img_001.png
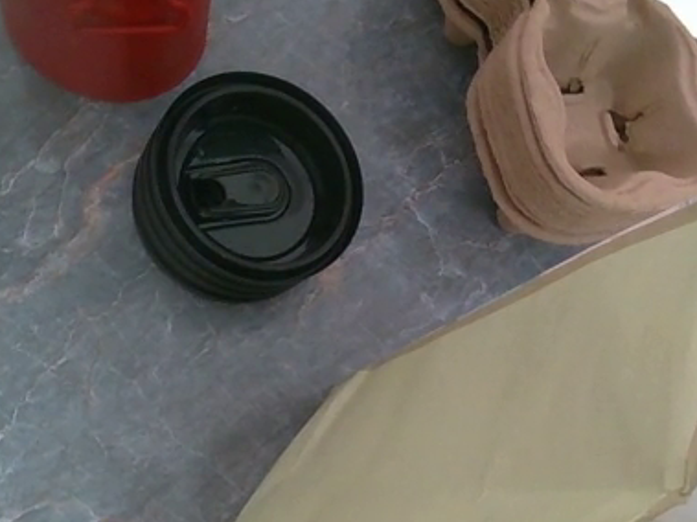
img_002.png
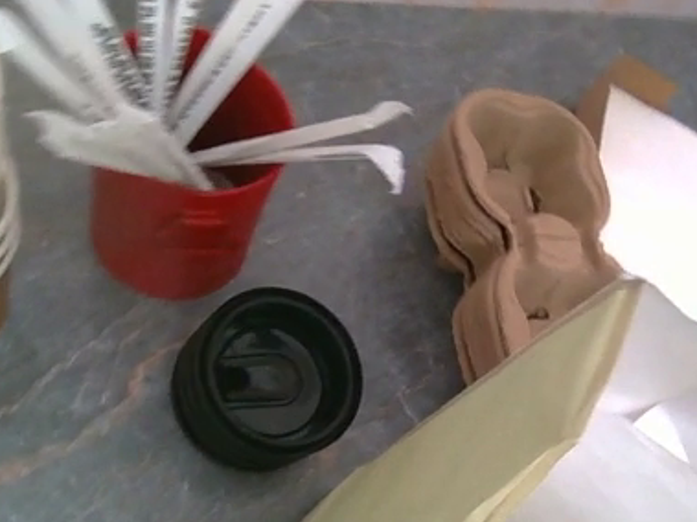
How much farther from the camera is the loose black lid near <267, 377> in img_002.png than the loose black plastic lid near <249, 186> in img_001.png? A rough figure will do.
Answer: 7 centimetres
